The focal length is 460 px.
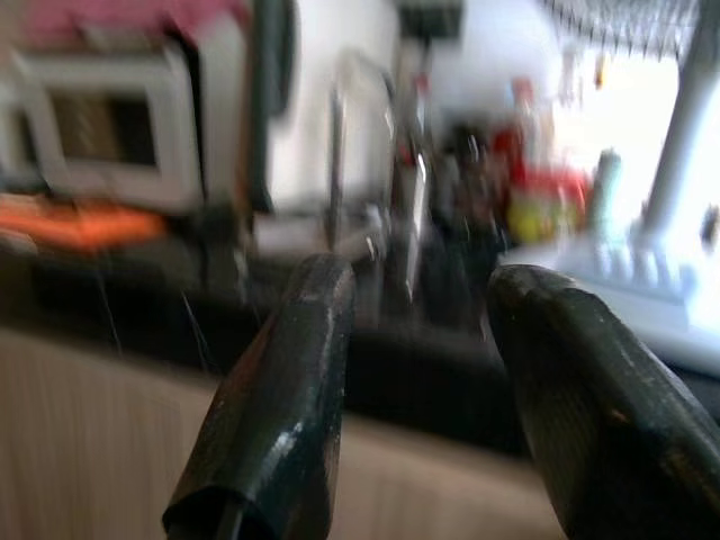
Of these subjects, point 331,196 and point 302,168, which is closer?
point 302,168

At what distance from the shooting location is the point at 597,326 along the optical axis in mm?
67

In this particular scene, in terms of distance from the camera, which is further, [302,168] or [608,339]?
[302,168]

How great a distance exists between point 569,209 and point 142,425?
2.003 ft

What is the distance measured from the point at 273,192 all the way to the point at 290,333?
40.3 centimetres

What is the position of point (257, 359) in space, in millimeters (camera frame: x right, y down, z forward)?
(-15, 13, 65)

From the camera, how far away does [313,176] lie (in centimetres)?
52.4

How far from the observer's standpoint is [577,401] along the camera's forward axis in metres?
0.065

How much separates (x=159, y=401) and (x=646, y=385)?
49.6 centimetres

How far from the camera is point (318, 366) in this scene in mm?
61

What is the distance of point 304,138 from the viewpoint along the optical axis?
1.613ft

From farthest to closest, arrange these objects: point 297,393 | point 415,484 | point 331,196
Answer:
point 331,196
point 415,484
point 297,393

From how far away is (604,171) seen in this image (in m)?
0.584

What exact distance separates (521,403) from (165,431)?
0.484 meters

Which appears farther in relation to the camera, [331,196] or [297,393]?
[331,196]

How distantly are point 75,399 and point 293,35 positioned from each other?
0.462m

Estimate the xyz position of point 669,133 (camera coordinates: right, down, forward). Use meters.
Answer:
(0.309, -0.132, 0.449)

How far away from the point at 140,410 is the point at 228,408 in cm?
49.5

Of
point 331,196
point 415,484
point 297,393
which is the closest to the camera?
point 297,393

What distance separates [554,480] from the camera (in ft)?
0.227

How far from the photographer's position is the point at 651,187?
1.564 ft

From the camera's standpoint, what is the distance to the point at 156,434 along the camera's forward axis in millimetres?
483

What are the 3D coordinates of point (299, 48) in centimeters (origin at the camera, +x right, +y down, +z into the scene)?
(-5.9, -21.6, 45.2)
